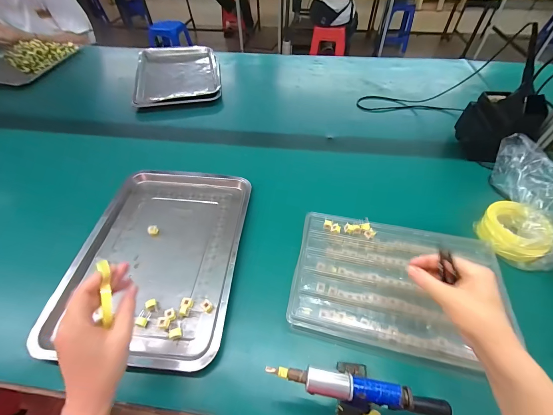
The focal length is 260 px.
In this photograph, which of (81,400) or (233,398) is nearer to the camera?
(81,400)

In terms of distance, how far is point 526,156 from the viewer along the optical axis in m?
0.513

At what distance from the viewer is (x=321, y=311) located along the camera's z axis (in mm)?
404

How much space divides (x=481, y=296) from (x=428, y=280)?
0.053 metres

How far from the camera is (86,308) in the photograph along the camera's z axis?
28.0 cm

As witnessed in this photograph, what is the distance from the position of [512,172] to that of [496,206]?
100 mm

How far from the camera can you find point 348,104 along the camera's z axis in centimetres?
92.7

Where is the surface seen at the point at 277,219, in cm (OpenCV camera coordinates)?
(0.6, 4.9, 103.7)

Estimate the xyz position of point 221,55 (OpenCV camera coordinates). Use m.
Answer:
(-0.220, -0.604, 1.015)

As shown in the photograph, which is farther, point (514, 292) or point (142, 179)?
point (142, 179)

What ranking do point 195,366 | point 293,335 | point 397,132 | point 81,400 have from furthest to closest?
1. point 397,132
2. point 293,335
3. point 195,366
4. point 81,400

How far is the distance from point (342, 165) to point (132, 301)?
0.868m

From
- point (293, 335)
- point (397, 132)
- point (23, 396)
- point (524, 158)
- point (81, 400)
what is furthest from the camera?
point (397, 132)

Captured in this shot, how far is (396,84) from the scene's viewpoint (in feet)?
2.896

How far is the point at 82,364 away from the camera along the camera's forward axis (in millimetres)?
258

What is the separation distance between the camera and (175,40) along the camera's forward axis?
6.774 ft

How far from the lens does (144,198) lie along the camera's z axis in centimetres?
57.9

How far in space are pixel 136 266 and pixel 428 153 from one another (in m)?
0.918

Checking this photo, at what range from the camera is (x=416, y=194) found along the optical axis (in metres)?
0.908

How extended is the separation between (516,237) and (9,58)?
162.0cm

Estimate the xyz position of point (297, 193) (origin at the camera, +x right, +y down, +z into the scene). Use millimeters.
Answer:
(84, -56, 1038)

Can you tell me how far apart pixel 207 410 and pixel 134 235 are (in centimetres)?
33.8

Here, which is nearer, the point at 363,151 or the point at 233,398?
the point at 233,398
